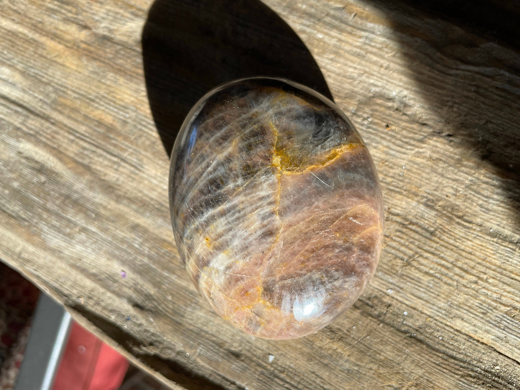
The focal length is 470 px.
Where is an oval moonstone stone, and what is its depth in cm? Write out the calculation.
Pixel: (275, 206)
Opposite edges: (246, 79), (302, 335)
Span in pixels = √((302 − 246)² + (335 − 79)²) = 262 px
Actual span ≈ 6.6 cm
Distance = focal length × actual span ÷ span in pixels = 470 × 6.6 ÷ 262 = 11.8 cm
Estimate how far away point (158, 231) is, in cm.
16.1
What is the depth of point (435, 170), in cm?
15.0
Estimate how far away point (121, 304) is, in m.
0.164
